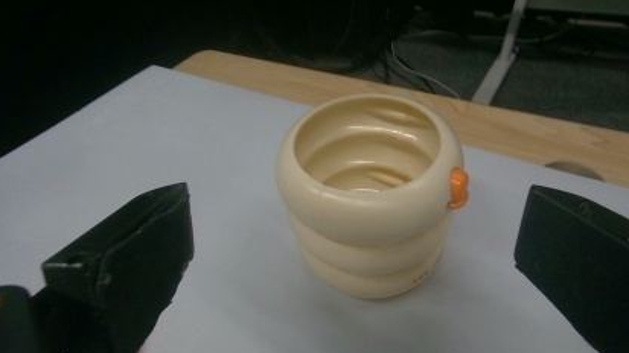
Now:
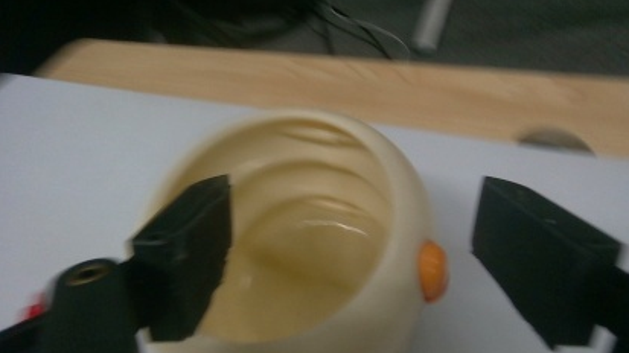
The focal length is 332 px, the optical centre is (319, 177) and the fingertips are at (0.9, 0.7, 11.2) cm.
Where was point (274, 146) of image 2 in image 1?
[360, 120]
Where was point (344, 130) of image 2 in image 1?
[417, 109]
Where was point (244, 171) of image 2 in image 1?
[335, 135]
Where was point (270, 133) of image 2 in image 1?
[359, 110]
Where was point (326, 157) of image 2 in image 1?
[395, 132]
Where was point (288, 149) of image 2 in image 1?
[369, 124]
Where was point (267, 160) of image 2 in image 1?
[352, 129]
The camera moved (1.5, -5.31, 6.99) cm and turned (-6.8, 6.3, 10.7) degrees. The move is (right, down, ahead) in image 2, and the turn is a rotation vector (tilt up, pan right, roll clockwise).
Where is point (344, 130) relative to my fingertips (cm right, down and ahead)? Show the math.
In image 1: (417, 109)
Lens distortion: small
Without the rotation = (417, 109) rotated by (6.8, -6.3, -10.7) degrees = (363, 55)
Disparity in y = 55 - 130 = -75 px
Pixels from centre = 55 - 177 = -122 px
Depth = (focal length * move down - pixels from centre * move ahead) / disparity = (332 * (-5.31) - (-122) * 6.99) / (-75) = (-1762.92 - (-852.78)) / (-75) = -910.14 / (-75) = 12.1 cm
Right of the camera = (x - centre x) * depth / focal length = (344 - 319) * 12.1 / 332 = 0.9 cm
Down from the camera = (y - centre y) * depth / focal length = (130 - 177) * 12.1 / 332 = -1.7 cm
Offset = (right, down, depth) - fingertips = (0.9, -1.7, 12.1) - (0.9, 0.7, 11.2) = (0.0, -2.4, 0.9) cm
Between the fingers? no
